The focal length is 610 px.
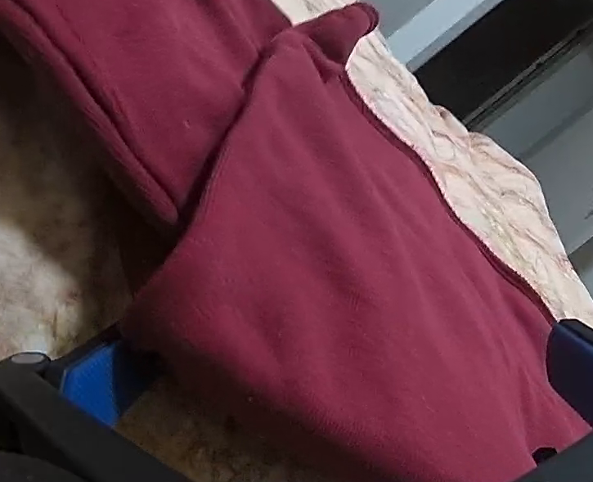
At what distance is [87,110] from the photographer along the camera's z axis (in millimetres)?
151

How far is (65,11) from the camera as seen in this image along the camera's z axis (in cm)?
15.9

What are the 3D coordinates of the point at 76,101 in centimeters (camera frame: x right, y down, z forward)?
(-5.8, -3.5, 15.0)

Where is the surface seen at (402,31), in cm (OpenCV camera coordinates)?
(52.8, -104.9, 290.1)

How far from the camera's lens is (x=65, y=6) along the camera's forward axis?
0.159 metres

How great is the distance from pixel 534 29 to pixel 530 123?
79.1 centimetres

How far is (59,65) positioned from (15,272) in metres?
0.056

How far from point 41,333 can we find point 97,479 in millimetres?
90

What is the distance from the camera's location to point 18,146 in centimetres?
16.4

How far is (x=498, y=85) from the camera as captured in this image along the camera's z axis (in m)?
4.428

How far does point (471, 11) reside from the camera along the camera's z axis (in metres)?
2.833

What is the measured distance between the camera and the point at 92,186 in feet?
0.585

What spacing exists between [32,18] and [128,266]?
0.078 m

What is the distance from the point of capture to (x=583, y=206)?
2520 millimetres

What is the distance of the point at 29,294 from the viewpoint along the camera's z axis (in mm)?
152

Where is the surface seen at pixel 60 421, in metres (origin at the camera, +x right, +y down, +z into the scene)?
(-0.034, 0.027, 0.081)

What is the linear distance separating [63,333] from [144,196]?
4.4 cm

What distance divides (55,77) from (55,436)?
104 millimetres
